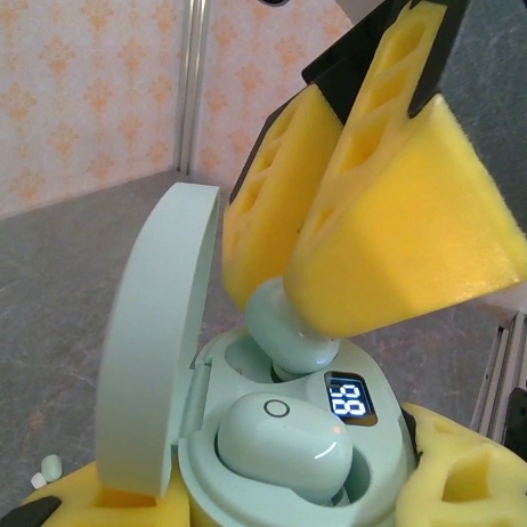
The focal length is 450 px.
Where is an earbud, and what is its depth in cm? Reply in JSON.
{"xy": [277, 439], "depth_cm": 6.4}
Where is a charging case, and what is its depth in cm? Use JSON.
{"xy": [163, 396], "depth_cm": 5.6}
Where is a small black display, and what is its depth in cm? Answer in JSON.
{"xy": [349, 396], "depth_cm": 8.3}
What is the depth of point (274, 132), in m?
0.128
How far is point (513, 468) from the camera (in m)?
0.066
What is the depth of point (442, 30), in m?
0.074
